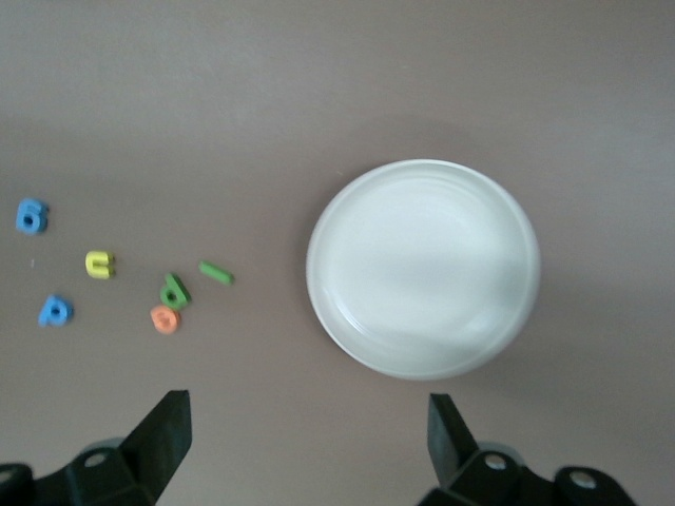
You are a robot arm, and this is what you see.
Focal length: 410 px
Q: So which is further, point <435, 124> or point <256, 486>?
(A) point <256, 486> (B) point <435, 124>
A: (A)
Q: Checking: how far is point <51, 211> from my camera right now?
(A) 20 cm (B) 10 cm (C) 40 cm
A: (C)
Q: Estimate depth: point <569, 326>.
(A) 22 cm (B) 38 cm (C) 7 cm (D) 12 cm
A: (B)
Q: Measure the straight-line distance from point <597, 181> to point <481, 335>.
(A) 62 cm (B) 33 cm (C) 17 cm (D) 120 cm
A: (C)
Q: Kindly provide the distance between point <569, 326> and point <256, 486>.
(A) 37 cm (B) 80 cm (C) 17 cm
A: (A)
Q: Estimate how far from the lens point <287, 305> is.
(A) 40 cm (B) 422 cm (C) 88 cm (D) 193 cm
A: (A)
Q: At what distance from the camera does point <597, 181> appear?
(A) 55 cm (B) 36 cm
A: (B)
Q: Checking: how far is point <481, 335> from my camera right now?
(A) 10 cm (B) 20 cm (C) 72 cm (D) 38 cm
A: (D)
